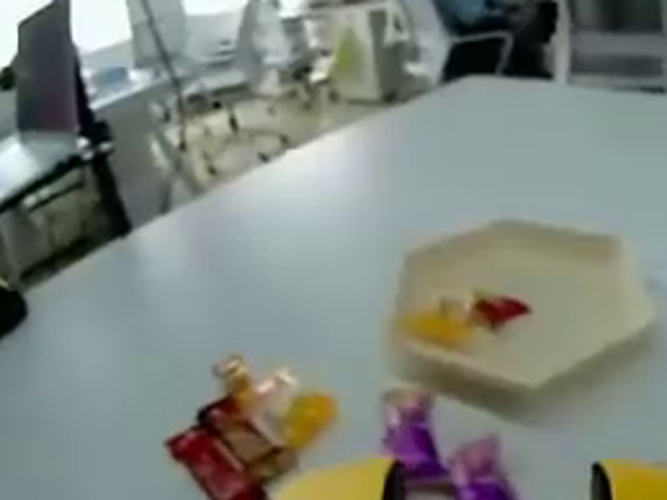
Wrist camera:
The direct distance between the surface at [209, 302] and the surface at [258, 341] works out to 9.7 centimetres.
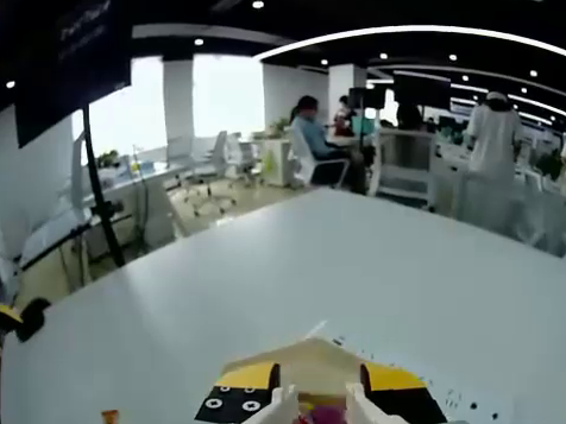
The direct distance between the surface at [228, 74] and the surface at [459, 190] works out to 520.4 centimetres.
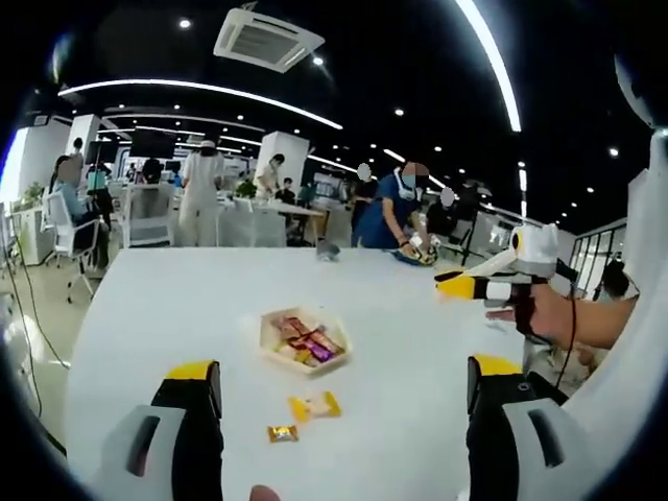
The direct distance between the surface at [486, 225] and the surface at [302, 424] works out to 636.1 centimetres.
